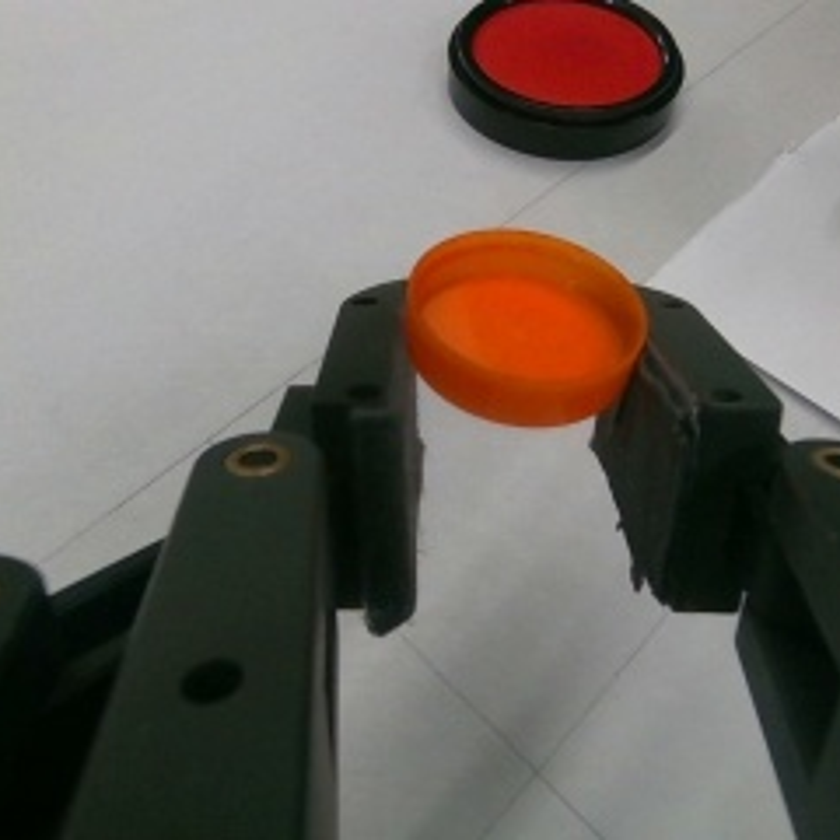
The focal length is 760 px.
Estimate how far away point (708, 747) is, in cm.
13.2
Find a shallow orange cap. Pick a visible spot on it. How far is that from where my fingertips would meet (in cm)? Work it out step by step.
Where the fingertips would meet: pixel (492, 387), depth ≈ 10.8 cm
Shallow orange cap: pixel (526, 323), depth ≈ 8.4 cm
Forward = object depth - fingertip depth = 8.4 - 10.8 = -2.4 cm
Right of the fingertips ≈ 0.3 cm
Down from the fingertips ≈ -0.6 cm
Straight-line distance = √(forward² + right² + down²) = √((-2.4)² + 0.3² + (-0.6)²) = 2.5 cm
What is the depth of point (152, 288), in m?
0.182
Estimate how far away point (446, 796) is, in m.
0.126
